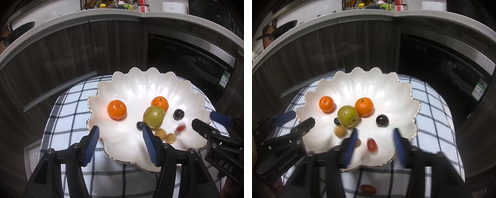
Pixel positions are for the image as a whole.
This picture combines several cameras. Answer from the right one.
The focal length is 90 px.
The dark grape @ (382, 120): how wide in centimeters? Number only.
2.8

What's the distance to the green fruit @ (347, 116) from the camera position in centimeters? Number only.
18.4

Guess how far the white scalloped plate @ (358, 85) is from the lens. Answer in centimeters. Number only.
29.3

